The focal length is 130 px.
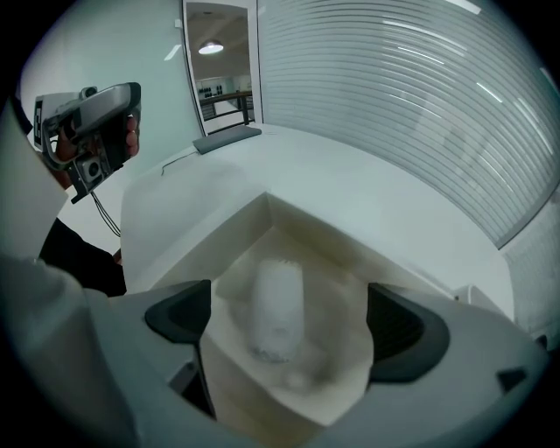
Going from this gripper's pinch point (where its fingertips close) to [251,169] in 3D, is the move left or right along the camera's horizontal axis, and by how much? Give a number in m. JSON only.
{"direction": "left", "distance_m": 0.059}

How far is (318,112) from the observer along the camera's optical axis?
36.8 centimetres

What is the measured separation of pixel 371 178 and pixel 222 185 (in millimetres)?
306

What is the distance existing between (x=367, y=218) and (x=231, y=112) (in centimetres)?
208.8

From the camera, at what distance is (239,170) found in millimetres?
260

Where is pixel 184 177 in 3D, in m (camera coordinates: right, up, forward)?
(-0.230, 0.102, 0.257)

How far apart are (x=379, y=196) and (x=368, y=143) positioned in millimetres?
244

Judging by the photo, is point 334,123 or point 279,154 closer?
point 279,154

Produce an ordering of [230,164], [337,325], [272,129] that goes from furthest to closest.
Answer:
[272,129] → [230,164] → [337,325]

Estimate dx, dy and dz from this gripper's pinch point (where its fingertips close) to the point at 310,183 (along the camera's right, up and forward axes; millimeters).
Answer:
(55, 121, 123)

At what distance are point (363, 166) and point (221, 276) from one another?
356mm

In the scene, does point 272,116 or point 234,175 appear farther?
point 272,116

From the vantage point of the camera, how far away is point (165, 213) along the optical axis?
18.8cm

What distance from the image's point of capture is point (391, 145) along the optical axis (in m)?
0.289

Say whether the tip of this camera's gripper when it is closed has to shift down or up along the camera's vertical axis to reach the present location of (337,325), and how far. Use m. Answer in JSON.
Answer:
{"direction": "down", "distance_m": 0.045}

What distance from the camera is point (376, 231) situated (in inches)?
6.50

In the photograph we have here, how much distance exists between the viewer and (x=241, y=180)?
0.773ft

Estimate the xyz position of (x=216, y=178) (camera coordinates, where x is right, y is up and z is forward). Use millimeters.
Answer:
(-134, 85, 243)

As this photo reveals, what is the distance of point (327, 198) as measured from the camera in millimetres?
206

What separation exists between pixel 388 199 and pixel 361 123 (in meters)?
0.271

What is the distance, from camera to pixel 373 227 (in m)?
0.170

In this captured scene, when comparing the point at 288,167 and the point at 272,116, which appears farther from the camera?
the point at 272,116

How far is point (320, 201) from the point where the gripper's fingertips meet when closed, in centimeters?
14.2

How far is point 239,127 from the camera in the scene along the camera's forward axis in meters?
0.447

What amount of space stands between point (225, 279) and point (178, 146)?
4.763 ft

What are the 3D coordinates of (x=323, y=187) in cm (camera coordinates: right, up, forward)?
(7.0, 5.9, 22.3)

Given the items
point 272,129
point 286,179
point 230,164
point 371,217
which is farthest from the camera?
point 272,129
